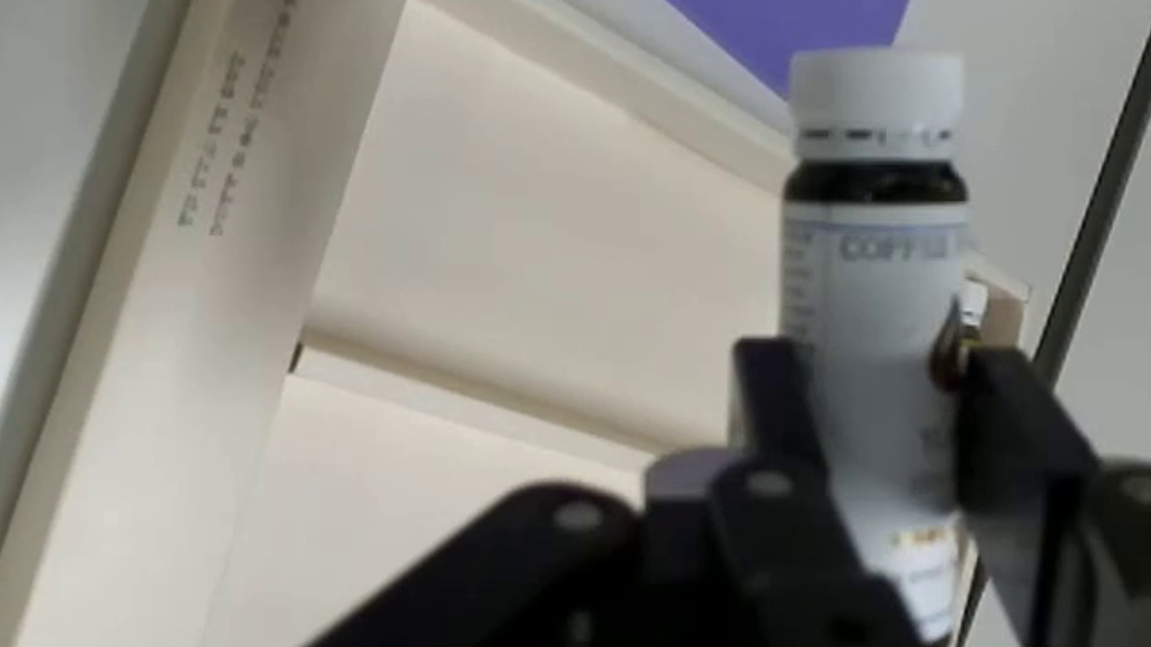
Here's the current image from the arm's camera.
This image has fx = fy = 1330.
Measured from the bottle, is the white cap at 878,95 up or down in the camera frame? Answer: up
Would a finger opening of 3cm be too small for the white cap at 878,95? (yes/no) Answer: No.
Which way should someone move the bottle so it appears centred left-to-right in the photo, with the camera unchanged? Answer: left
